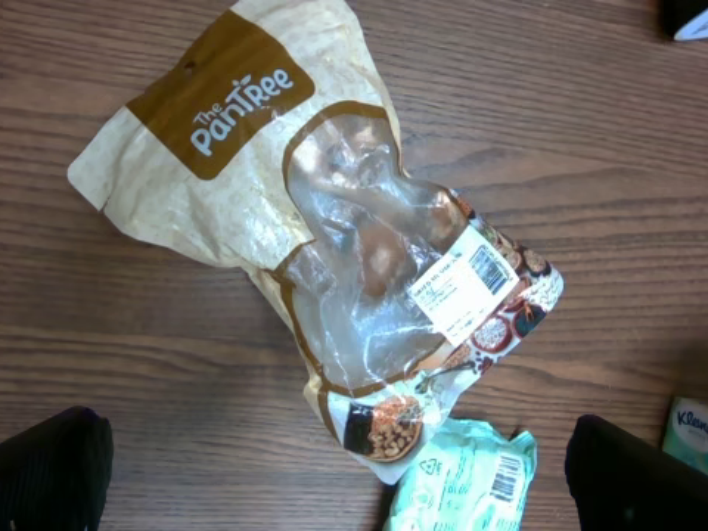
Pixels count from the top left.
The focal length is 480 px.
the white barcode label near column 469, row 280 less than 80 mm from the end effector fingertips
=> Nope
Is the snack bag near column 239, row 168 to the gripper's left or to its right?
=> My answer: left.
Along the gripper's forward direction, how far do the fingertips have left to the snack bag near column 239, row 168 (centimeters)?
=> 12.6 cm more.
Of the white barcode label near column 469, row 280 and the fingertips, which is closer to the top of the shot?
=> The white barcode label near column 469, row 280 is closer to the top edge than the fingertips.
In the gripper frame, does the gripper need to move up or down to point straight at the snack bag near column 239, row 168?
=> In the gripper's frame, pointing straight at the snack bag near column 239, row 168 requires the gripper to move up.
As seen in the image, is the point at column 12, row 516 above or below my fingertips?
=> In the image, the point at column 12, row 516 is below the fingertips.
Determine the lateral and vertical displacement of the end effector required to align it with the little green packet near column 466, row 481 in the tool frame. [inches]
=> The alignment correction needed for the little green packet near column 466, row 481 in the end effector's frame is 2.8 in right and 5.7 in down.
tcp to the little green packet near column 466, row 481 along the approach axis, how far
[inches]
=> 4.3 in.
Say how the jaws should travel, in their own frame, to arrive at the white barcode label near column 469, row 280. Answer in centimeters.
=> Move the gripper 6.6 cm right, 3.6 cm down and 13.5 cm forward.
